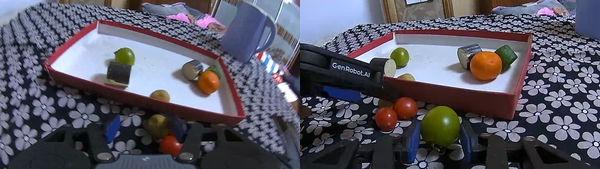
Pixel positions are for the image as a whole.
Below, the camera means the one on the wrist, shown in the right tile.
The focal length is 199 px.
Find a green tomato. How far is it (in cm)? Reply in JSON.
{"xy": [440, 125], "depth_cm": 13.5}
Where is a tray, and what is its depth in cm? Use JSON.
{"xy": [518, 87], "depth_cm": 19.3}
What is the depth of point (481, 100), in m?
0.20
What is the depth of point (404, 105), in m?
0.22
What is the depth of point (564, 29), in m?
0.45
